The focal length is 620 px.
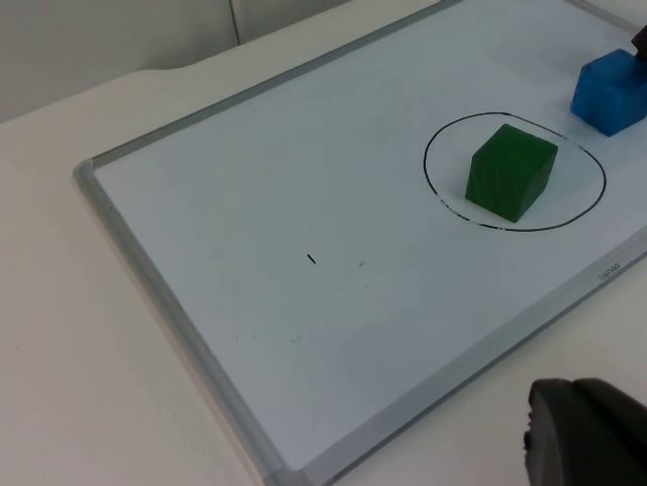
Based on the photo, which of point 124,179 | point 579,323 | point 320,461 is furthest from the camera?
point 124,179

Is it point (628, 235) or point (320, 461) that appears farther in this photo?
point (628, 235)

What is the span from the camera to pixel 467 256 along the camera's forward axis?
494 millimetres

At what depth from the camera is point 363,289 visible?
48.0cm

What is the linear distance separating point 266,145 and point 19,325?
0.881 ft

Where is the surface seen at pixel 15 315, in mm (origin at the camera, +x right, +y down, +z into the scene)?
(-244, 48, 489)

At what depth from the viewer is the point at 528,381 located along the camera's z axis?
0.42 m

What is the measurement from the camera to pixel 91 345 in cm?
46.5

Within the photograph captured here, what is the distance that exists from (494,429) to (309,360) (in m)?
0.13

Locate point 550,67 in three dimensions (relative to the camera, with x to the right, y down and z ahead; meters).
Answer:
(0.232, -0.194, 0.652)

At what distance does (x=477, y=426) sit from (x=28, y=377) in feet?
1.04

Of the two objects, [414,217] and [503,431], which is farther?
[414,217]

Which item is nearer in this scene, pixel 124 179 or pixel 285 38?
pixel 124 179

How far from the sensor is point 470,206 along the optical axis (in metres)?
0.53

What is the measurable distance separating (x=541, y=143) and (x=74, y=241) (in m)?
0.40

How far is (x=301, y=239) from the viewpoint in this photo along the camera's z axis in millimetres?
519

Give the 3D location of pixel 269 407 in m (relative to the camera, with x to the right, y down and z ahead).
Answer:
(-0.039, 0.104, 0.420)

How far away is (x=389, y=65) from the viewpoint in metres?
0.68

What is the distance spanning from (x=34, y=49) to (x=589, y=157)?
0.56 metres

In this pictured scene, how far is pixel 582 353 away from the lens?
434 millimetres

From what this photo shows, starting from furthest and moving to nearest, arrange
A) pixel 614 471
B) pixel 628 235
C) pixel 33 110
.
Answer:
pixel 33 110, pixel 628 235, pixel 614 471

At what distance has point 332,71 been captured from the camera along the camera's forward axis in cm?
67.8

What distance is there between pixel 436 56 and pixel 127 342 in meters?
0.45
